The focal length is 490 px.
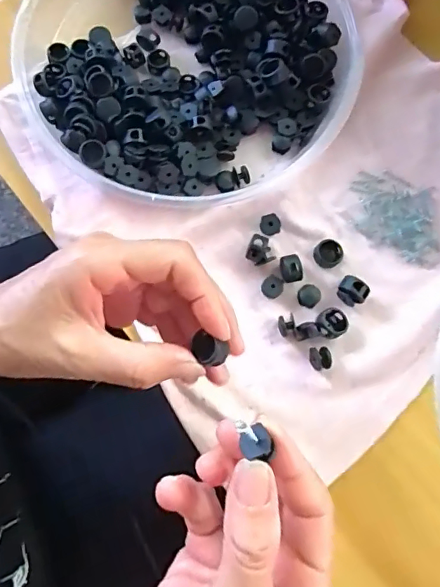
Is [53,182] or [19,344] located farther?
[53,182]

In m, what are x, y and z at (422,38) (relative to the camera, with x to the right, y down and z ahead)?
(0.163, -0.206, 0.380)

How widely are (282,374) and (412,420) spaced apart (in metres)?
0.079

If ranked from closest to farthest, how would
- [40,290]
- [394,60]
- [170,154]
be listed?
[40,290] → [170,154] → [394,60]

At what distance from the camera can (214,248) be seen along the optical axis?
32.5 cm

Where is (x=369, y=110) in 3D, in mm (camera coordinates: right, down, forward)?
(105, -130, 340)

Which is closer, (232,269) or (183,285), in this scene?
(183,285)

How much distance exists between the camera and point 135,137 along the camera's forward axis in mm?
304

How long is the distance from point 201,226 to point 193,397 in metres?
0.106

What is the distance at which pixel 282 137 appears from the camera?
1.082ft

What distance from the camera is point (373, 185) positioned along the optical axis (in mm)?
333

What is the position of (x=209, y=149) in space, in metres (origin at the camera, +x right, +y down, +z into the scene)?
(-0.007, -0.099, 0.323)

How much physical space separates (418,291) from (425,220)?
47 mm

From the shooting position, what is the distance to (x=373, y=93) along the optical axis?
0.342m

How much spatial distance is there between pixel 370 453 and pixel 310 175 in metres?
0.172

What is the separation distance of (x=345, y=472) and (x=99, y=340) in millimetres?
171

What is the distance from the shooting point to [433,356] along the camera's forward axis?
31.6 cm

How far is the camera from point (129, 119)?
0.306 m

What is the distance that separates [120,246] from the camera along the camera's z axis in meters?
0.223

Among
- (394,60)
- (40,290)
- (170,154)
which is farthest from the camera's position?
(394,60)

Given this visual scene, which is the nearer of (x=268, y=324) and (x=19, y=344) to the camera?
(x=19, y=344)

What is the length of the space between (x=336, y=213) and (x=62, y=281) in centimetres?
19.2

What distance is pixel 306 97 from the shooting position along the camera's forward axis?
12.87 inches
